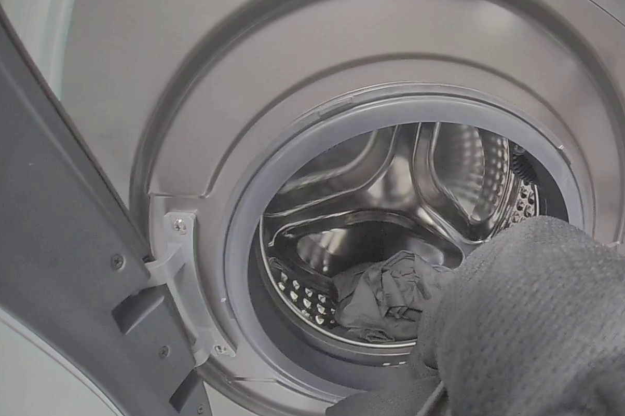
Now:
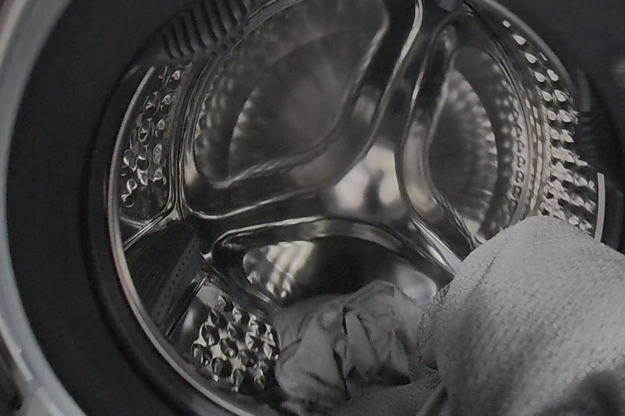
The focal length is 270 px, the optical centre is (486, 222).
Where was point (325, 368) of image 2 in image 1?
[371, 310]
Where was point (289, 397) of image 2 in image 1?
[350, 328]
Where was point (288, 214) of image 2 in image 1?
[331, 210]
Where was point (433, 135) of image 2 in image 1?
[435, 144]
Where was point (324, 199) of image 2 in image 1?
[357, 198]
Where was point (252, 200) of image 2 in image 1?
[303, 202]
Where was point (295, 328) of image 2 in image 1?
[348, 285]
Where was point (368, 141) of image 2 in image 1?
[388, 154]
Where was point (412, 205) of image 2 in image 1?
[422, 195]
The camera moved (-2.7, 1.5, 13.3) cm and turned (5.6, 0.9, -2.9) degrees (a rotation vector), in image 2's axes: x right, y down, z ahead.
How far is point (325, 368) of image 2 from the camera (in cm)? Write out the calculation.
Same point in image 1: (371, 310)
Lens distortion: too large to triangulate
Depth ≈ 21.1 cm
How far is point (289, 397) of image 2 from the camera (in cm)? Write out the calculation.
Same point in image 1: (350, 328)
Lens distortion: too large to triangulate
Depth ≈ 17.4 cm
